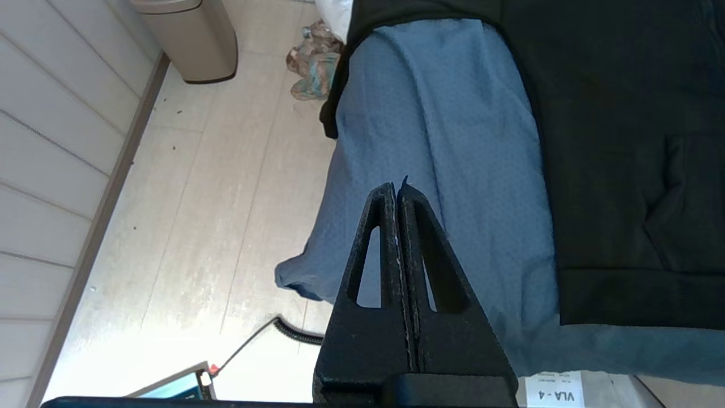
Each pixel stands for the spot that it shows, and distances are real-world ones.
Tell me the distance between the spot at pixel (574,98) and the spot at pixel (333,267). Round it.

35 cm

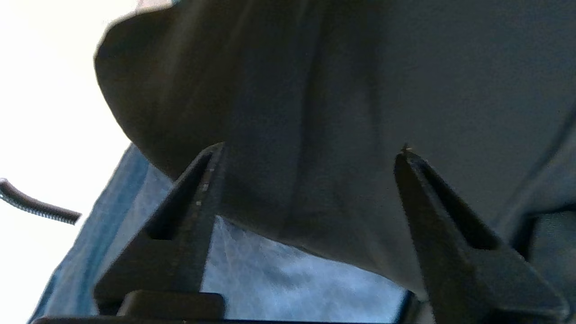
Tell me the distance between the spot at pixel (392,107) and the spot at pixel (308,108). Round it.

4 cm

